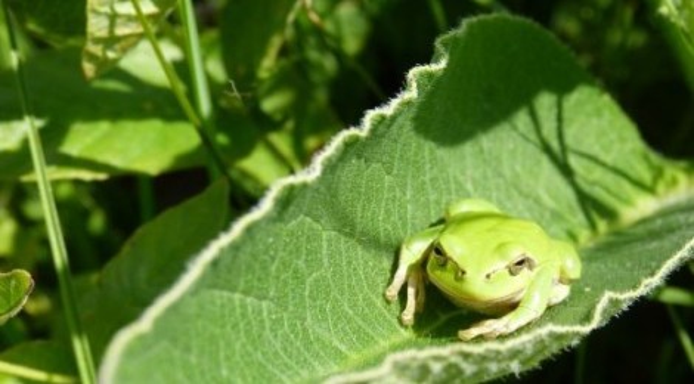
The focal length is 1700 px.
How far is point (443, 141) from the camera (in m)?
0.212
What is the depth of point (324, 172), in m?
0.176
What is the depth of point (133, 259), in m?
0.222
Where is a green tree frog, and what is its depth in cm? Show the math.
Pixel: (486, 268)
Opposite edges: (399, 262), (579, 273)
Size in the image = √((579 - 399)² + (273 - 262)²) = 180 px
True size ≈ 2.1 cm
Depth = focal length × true size / size in the image = 1700 × 2.1 / 180 = 19.8 cm
